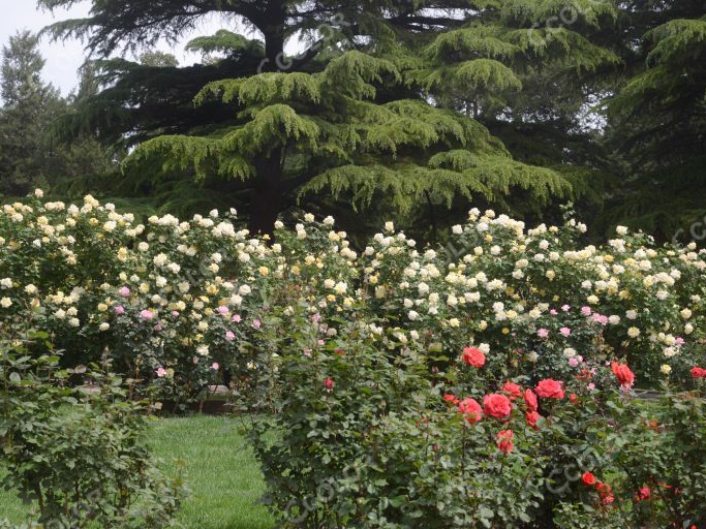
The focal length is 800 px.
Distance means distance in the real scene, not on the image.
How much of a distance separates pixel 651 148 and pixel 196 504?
45.0 ft

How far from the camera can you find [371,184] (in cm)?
1153

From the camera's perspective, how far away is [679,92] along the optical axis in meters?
14.0

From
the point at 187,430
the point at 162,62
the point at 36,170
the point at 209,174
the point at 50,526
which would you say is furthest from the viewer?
the point at 162,62

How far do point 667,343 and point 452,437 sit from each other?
14.7ft

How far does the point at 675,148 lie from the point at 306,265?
10255 mm

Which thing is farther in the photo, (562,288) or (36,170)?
(36,170)

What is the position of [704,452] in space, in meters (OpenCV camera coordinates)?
(1.31, 0.70, 3.01)

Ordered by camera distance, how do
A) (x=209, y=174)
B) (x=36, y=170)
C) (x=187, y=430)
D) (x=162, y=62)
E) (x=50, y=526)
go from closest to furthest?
(x=50, y=526) < (x=187, y=430) < (x=209, y=174) < (x=36, y=170) < (x=162, y=62)

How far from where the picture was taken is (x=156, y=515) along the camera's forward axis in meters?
3.03

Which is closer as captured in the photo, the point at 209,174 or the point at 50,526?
the point at 50,526

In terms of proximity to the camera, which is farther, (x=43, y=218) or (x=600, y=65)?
(x=600, y=65)

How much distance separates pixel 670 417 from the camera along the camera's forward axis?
307 centimetres

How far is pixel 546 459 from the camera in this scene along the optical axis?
10.1 ft

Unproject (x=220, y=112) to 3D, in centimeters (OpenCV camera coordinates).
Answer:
(-242, -279, 1464)

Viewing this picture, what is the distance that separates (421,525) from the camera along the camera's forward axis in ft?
9.16

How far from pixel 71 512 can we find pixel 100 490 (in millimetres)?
136

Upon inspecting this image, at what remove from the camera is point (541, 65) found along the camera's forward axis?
14114 millimetres

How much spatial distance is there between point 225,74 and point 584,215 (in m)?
7.95

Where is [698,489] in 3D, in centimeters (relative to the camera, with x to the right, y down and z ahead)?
(127, 83, 297)

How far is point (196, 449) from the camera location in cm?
571

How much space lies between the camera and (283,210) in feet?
46.7

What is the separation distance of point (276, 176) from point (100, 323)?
709 cm
